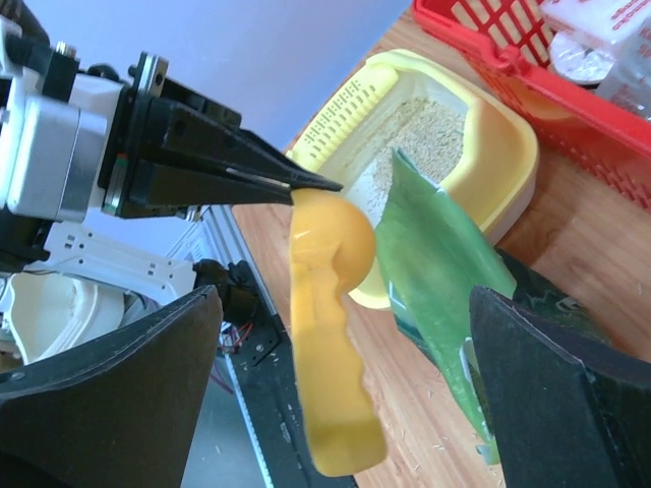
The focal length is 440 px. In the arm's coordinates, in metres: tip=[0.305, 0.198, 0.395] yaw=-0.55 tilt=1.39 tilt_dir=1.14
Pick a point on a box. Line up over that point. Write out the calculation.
Box: pixel (504, 153)
Going straight down, the gripper lands at: (559, 407)
Offset right in the picture ≈ 0.020 m (measured parallel to the ground, though from here the point appears left of the landing spot)
Offset up in the picture ≈ 0.226 m
Picture right, in the arm's axes = (cos(yaw), sin(yaw)) = (cos(-0.55), sin(-0.55)) = (0.853, -0.523)
Picture up, in the arm's axes = (-sin(yaw), cos(yaw)) = (0.523, 0.853)
Move = offset right × picture right + offset up × picture up = 0.020 × (0.853, -0.523) + 0.226 × (0.523, 0.853) = (0.135, 0.182) m
Goal = tip + move = (0.305, 0.198) + (0.135, 0.182) = (0.440, 0.380) m
Length of the move = √(0.135² + 0.182²) = 0.227 m
Lined up already (within 0.02 m)? 0.227 ≥ 0.02, so no
